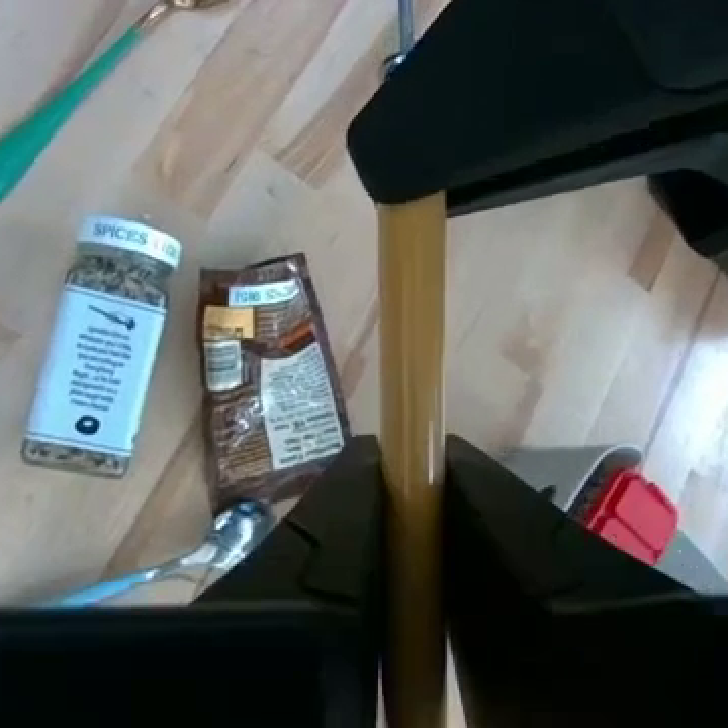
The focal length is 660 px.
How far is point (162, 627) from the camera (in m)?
0.035
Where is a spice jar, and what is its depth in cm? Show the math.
Pixel: (85, 413)
Endpoints: (72, 469), (132, 221)
Size in pixels = √((132 - 72)² + (469 - 221)²) = 255 px
Physical size ≈ 10.5 cm
Distance = focal length × physical size / size in pixels = 660 × 10.5 / 255 = 27.2 cm
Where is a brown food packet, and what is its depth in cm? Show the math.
Pixel: (274, 415)
Endpoints: (205, 390), (335, 368)
Size in pixels = √((335 - 205)² + (390 - 368)²) = 132 px
Physical size ≈ 6.9 cm
Distance = focal length × physical size / size in pixels = 660 × 6.9 / 132 = 34.5 cm
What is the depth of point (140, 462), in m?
0.314
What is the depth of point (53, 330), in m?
0.265
